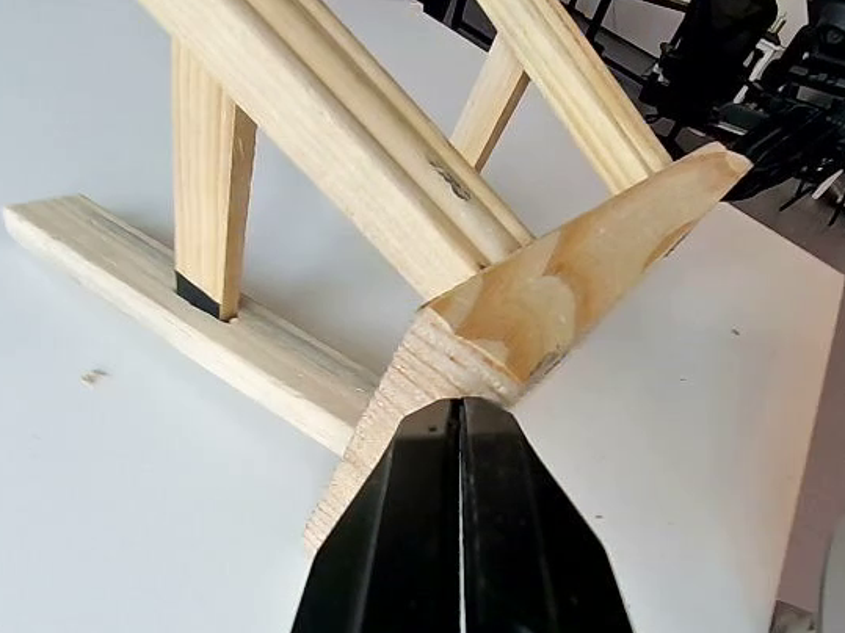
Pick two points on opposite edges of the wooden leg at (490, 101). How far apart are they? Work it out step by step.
Physical span ≈ 2.1 cm
Opposite edges: (472, 93), (511, 112)
Apparent span = √((511 - 472)² + (112 - 93)²) = 43 px
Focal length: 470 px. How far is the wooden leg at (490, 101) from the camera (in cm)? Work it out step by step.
Distance from the camera = focal length · physical span / apparent span = 470 · 2.1 / 43 = 23.0 cm
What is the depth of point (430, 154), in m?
0.121
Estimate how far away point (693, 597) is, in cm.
22.3
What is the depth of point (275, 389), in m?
0.199
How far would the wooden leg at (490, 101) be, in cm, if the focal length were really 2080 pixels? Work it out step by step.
Distance from the camera = focal length · physical span / apparent span = 2080 · 2.1 / 43 = 101.6 cm
